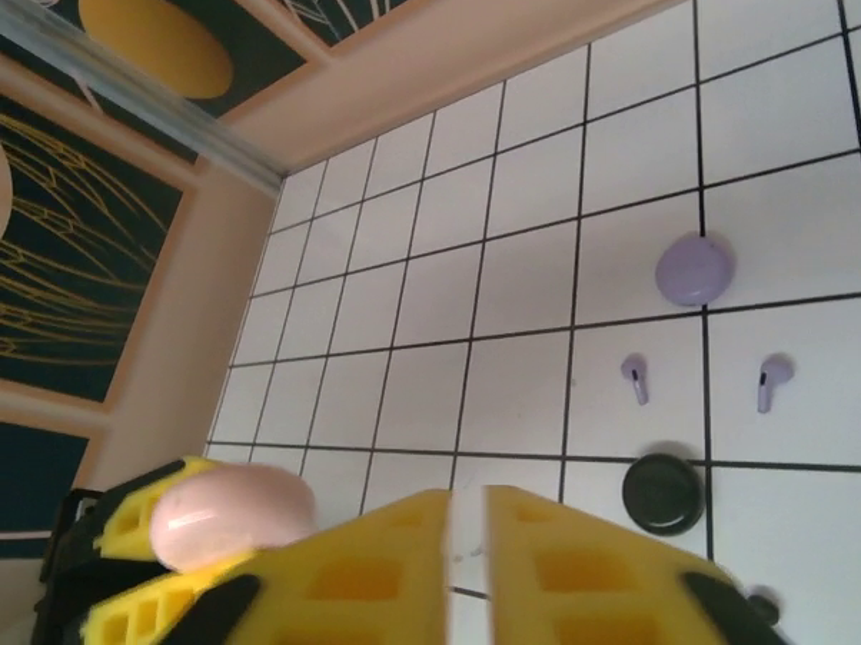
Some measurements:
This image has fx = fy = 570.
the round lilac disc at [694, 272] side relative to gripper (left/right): Right.
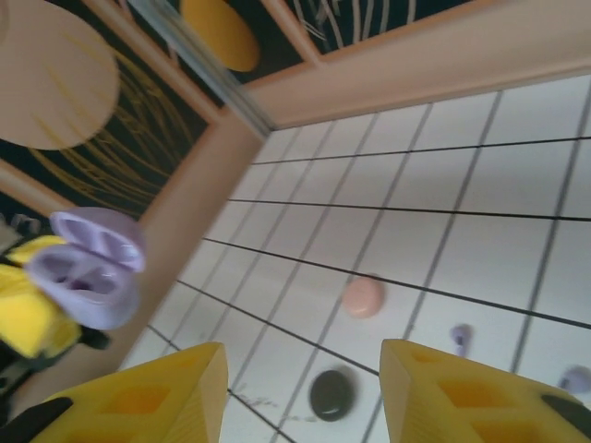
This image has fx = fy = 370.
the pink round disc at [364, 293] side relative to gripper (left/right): Right.
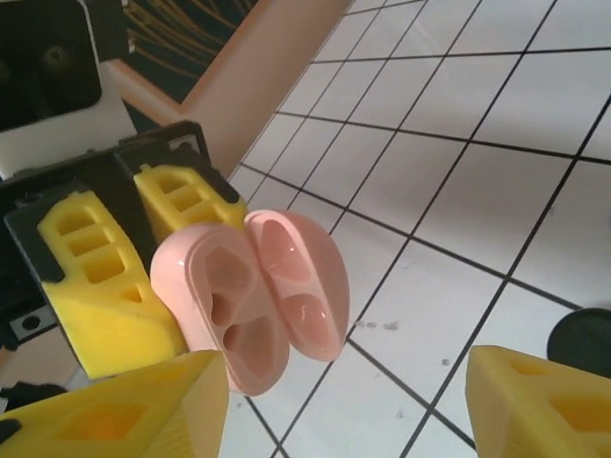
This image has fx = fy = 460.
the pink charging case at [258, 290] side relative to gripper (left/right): Left.
